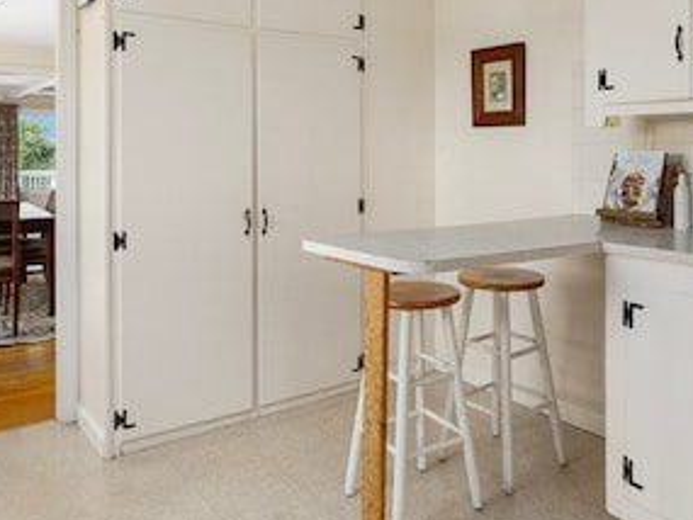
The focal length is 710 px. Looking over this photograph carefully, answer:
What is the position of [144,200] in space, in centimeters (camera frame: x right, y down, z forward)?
(-81, -26, 297)

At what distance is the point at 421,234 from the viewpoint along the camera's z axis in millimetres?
2229

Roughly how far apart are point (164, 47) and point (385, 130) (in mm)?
1190

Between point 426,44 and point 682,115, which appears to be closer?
point 682,115

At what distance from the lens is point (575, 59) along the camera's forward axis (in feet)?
9.66

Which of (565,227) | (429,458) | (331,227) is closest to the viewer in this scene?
(565,227)

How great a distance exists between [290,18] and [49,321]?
3.15 meters

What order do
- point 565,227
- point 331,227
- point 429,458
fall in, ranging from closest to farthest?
point 565,227 → point 429,458 → point 331,227

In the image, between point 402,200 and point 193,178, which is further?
point 402,200

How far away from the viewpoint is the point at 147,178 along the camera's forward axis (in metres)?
2.96

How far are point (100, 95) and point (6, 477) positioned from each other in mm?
1472

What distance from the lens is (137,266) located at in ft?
9.81

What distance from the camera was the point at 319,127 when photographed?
11.1 feet

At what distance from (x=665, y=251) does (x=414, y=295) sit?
839mm

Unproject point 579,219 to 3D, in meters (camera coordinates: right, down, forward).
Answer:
(0.92, -0.16, 2.69)

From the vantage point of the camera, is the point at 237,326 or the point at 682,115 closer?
the point at 682,115

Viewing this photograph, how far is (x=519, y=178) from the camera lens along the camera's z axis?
10.9 ft

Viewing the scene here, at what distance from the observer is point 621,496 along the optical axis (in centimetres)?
222

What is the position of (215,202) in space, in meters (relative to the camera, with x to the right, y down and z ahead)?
(-0.56, -0.26, 3.13)

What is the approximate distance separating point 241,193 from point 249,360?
747 mm

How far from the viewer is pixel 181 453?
3053 millimetres

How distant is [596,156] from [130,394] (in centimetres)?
215

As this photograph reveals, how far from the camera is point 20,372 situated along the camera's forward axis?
418 centimetres
